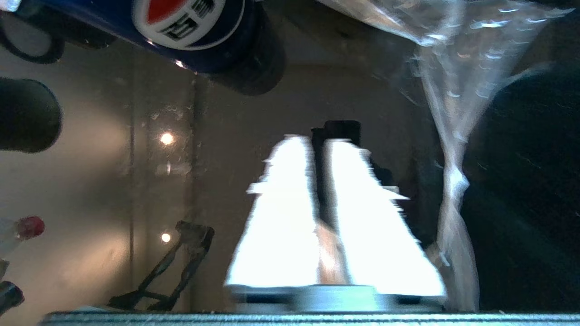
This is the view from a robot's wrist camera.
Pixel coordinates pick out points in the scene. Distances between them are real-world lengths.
Straight-line distance, point (504, 62) to point (393, 97)? No need to be exact.
0.06 m
Straight-line distance, point (165, 303) to point (489, 57)? No need to be exact.
0.27 m
Straight-line distance, point (166, 129) to point (18, 227)? No need to be exact.
0.15 m
does the camera sit more than 0.32 m from point (393, 97)
Return a boolean.
False
